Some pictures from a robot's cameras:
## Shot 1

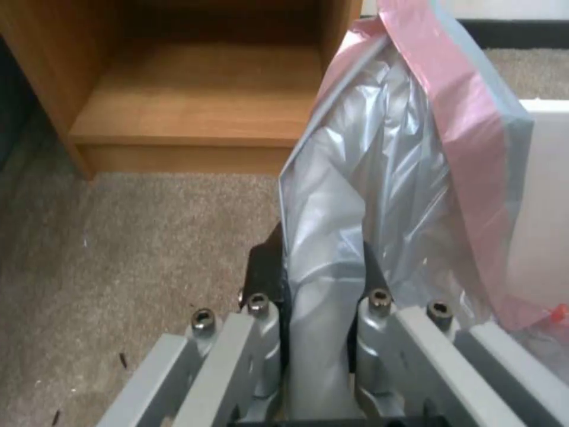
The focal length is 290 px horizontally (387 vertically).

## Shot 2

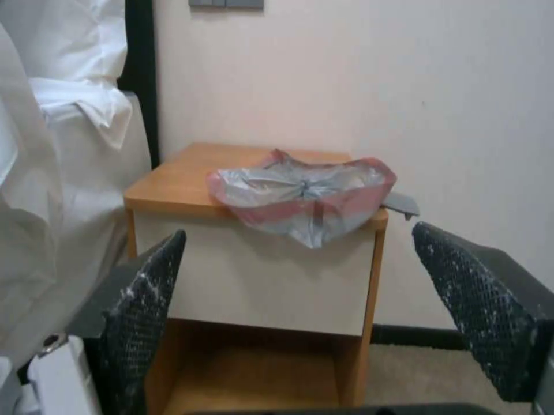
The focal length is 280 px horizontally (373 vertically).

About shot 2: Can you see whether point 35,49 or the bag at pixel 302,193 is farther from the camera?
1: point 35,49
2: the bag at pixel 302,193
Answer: 1
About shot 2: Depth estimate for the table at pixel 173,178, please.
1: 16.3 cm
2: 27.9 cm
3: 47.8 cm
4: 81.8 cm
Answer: 3
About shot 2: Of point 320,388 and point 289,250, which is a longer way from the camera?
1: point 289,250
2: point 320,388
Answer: 2
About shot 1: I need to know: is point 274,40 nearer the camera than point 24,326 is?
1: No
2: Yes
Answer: 1
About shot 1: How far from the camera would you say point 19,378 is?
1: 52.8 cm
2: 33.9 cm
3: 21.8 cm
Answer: 2
